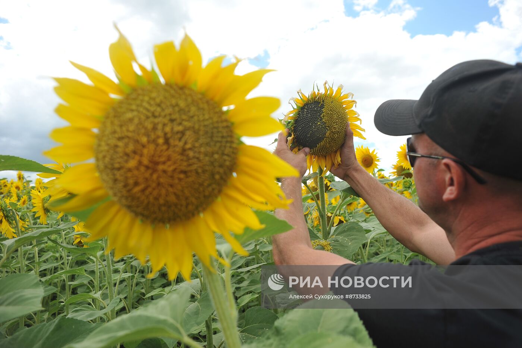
the sunglasses near (416, 155) depth (from camera): 75.9cm
the yellow petal near (84, 90) distance from lens: 51.1cm
nearer the camera, the large sunflower near (167, 154) or the dark sunflower head near (322, 125): The large sunflower
straight-line distance the sunglasses near (416, 155) to the yellow petal near (84, 90): 51.3cm
range to point (216, 139): 50.9cm
depth at point (172, 58): 50.6cm
point (164, 165) distance from viewpoint: 49.4cm
